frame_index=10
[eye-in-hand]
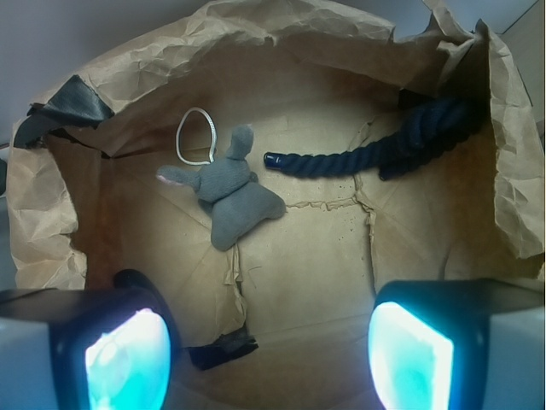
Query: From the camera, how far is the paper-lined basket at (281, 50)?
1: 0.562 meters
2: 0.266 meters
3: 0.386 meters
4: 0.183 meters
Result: 4
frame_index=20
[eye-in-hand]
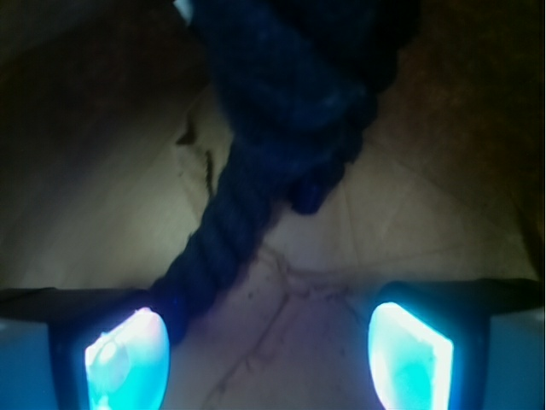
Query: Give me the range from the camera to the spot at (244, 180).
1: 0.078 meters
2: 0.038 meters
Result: 1
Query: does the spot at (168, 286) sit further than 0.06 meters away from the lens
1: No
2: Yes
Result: 2
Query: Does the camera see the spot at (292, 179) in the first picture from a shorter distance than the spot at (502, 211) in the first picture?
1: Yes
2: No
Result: 2
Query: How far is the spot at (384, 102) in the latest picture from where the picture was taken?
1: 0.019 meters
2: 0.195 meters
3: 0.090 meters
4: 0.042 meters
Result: 3
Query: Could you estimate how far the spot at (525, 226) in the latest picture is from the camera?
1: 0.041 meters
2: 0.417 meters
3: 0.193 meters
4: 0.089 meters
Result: 4
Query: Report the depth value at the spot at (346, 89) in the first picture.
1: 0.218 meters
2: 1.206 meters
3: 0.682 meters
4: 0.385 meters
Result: 1
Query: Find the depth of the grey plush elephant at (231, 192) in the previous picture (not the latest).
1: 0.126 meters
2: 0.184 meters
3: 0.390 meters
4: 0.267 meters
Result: 2
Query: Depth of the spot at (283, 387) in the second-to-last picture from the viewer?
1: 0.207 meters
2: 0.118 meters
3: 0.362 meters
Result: 1
